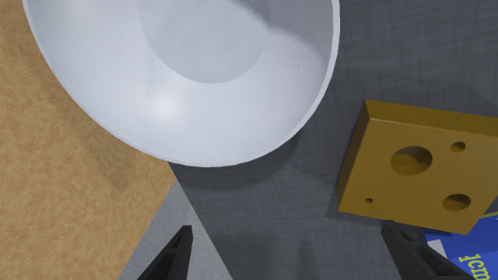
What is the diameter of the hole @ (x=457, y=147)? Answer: 8 mm
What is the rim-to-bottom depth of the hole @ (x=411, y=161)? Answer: 10 mm
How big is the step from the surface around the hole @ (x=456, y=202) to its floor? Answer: 9 mm
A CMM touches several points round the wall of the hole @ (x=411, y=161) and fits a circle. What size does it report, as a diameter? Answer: 23 mm
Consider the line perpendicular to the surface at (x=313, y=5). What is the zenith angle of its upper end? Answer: 53°
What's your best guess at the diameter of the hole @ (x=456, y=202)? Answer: 15 mm
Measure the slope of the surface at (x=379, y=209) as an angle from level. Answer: 0°
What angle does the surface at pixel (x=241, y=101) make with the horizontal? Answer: 40°
